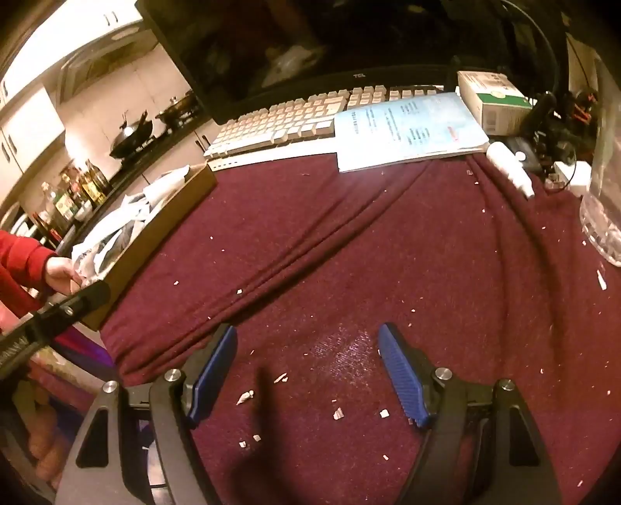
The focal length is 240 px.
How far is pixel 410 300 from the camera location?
0.394 ft

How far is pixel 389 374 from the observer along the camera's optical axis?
91 millimetres

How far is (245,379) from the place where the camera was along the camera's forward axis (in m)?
0.120

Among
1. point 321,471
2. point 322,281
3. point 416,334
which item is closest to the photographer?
point 321,471

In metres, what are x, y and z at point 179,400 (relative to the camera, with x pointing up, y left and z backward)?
(-0.044, 0.043, -0.063)

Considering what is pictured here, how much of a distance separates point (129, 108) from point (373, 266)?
5.639ft

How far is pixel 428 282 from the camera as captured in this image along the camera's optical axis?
0.122 metres

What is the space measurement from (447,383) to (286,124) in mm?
364

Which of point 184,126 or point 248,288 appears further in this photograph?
point 184,126

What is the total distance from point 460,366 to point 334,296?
79 millimetres

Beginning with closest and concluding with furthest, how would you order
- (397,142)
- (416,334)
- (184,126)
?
(416,334) → (397,142) → (184,126)

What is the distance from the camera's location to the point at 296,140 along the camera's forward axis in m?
0.301

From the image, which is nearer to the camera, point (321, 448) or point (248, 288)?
point (321, 448)

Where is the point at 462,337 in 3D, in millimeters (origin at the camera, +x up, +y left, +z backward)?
(-35, -74, -97)

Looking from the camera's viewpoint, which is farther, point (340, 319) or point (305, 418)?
point (340, 319)

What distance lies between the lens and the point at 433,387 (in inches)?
2.62

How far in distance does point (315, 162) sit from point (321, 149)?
0.029 meters

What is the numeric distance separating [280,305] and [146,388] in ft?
0.303

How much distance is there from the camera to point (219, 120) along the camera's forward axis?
43.6 cm

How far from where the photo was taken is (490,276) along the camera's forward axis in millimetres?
110

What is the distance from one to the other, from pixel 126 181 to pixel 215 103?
673mm

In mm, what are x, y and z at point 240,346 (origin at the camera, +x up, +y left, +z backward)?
(-48, 41, -135)

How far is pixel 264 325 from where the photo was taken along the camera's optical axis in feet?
0.459
